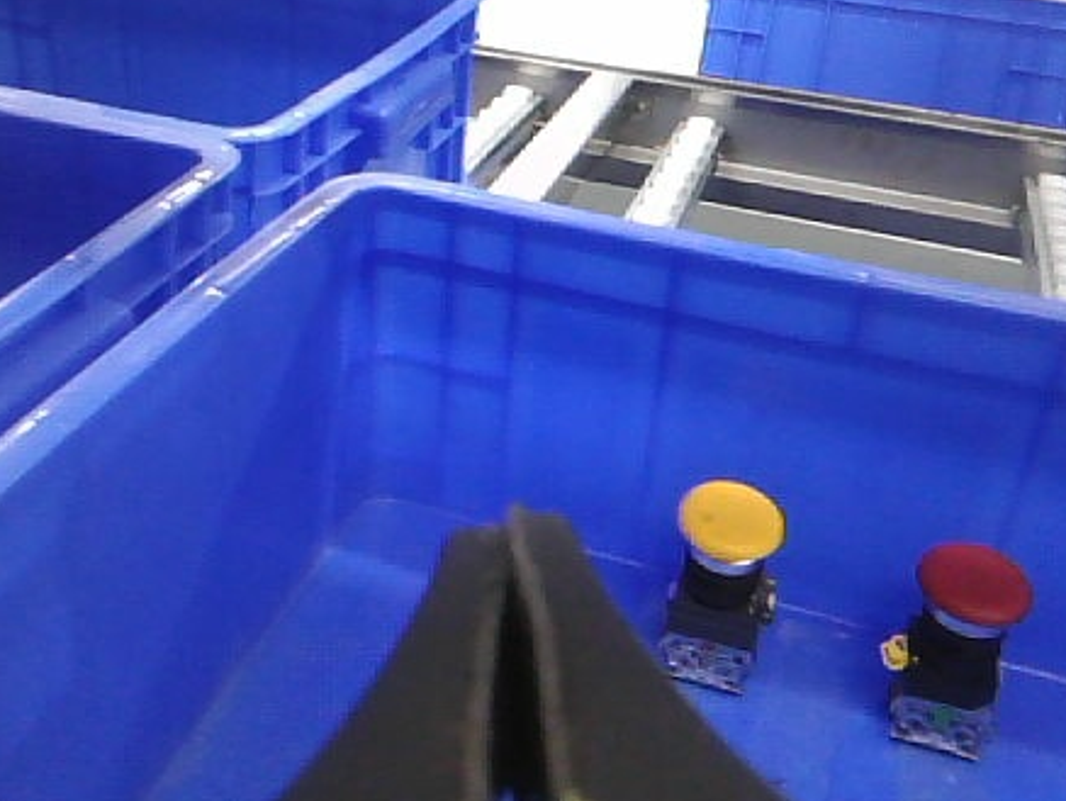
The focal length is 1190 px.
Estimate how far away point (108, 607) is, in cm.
35.2
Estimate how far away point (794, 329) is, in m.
0.436
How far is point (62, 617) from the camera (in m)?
0.328
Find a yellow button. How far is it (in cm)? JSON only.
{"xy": [733, 524], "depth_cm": 42.3}
